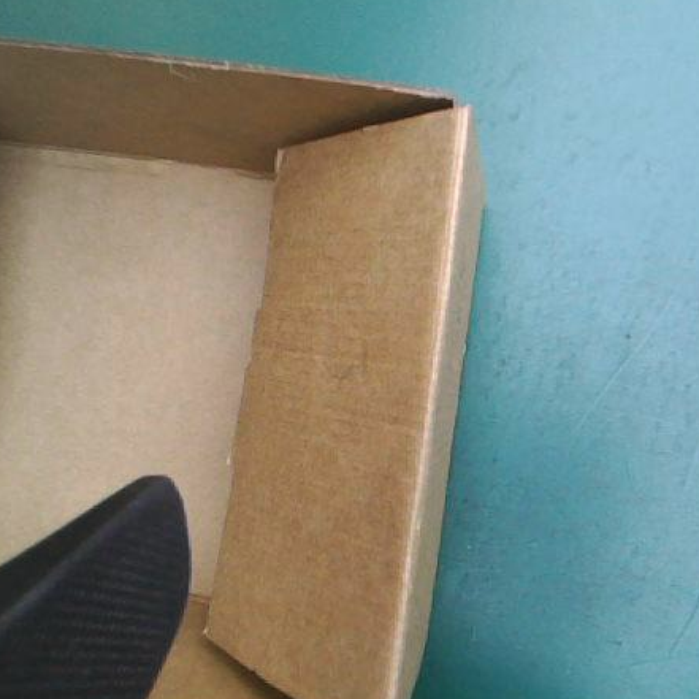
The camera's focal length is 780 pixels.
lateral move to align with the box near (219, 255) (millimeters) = 107 to the left
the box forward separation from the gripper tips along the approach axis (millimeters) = 220
